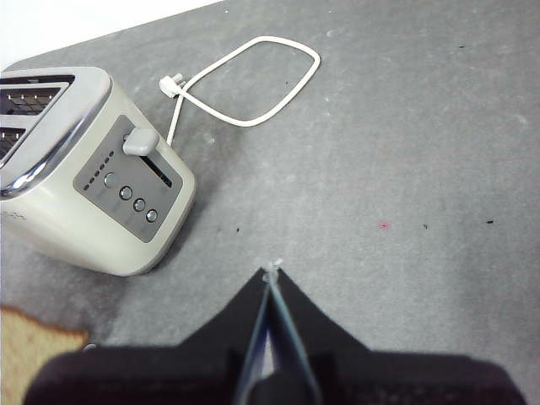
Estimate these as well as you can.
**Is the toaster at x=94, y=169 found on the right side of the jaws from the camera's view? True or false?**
false

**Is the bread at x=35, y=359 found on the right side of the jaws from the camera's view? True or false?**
false

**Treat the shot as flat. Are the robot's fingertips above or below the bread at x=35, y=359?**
above

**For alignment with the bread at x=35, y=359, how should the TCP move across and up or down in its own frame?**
248mm to the left and 221mm down

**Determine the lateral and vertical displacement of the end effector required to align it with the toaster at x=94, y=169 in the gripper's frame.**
157mm to the left and 21mm down

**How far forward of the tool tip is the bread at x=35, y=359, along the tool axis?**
192mm

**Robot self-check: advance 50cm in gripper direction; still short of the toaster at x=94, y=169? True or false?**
false

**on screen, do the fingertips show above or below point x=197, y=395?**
above

